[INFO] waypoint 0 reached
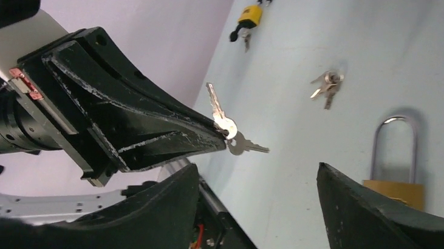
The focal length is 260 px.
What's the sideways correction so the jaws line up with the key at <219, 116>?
29mm left

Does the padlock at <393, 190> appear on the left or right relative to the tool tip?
right

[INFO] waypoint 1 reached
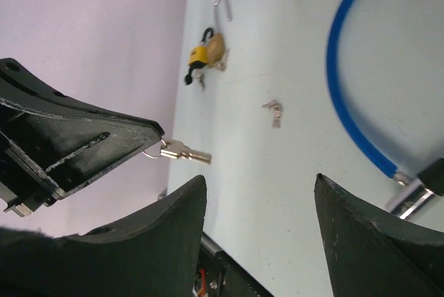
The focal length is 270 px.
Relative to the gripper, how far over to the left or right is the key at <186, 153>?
62mm left

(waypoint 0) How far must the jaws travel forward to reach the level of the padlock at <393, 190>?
35mm

